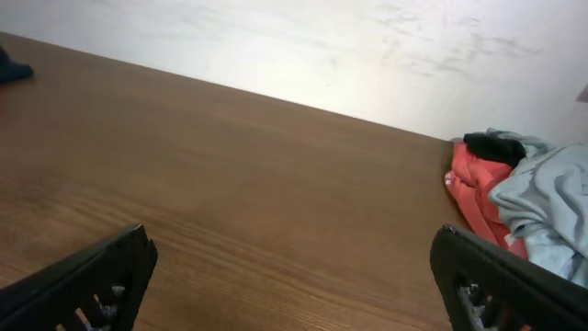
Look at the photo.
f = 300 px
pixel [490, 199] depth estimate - 36.7 cm
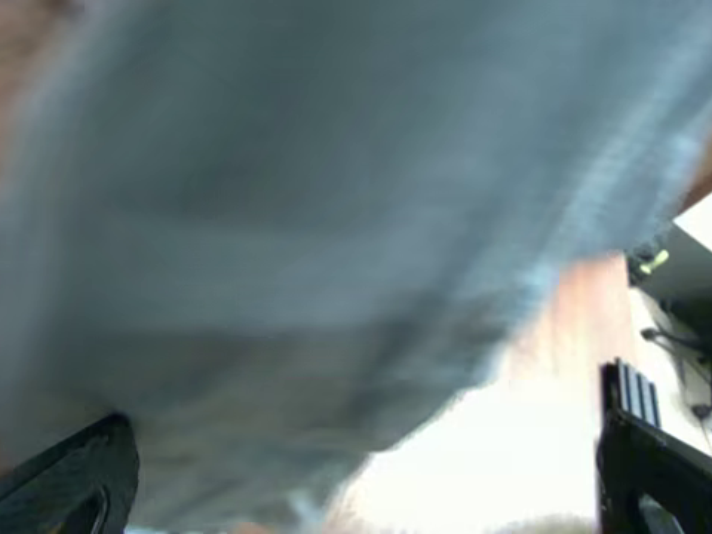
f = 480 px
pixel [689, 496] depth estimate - 6.7 cm
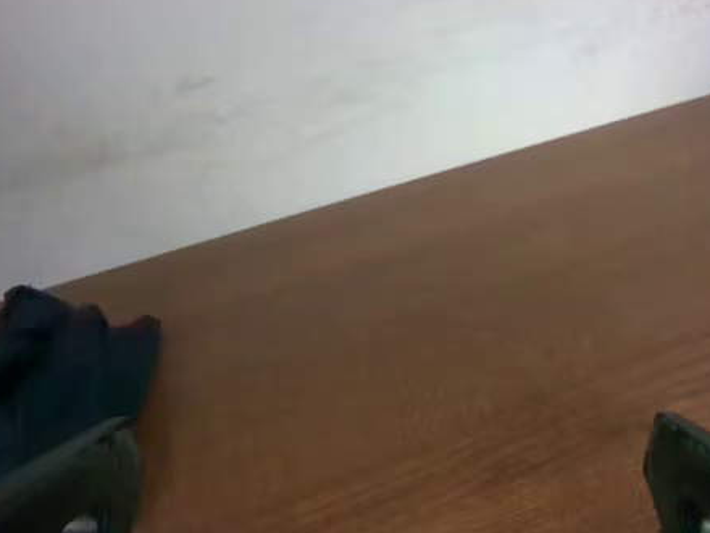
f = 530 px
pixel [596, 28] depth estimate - 58.3 cm
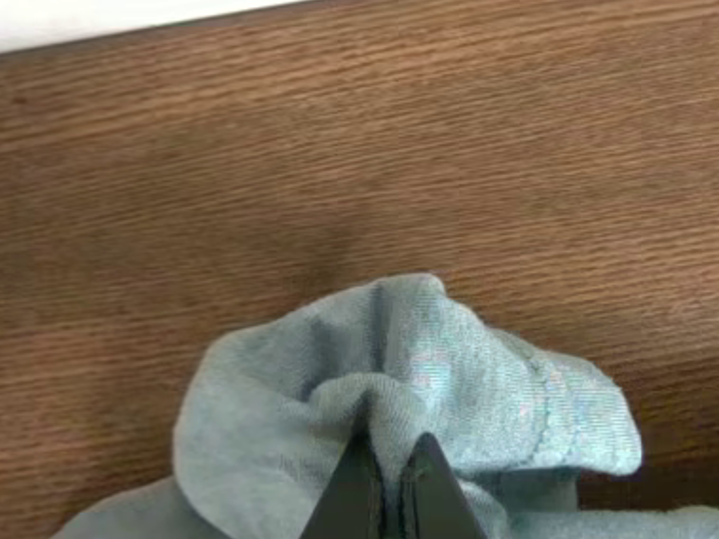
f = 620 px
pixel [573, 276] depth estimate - 17.0 cm
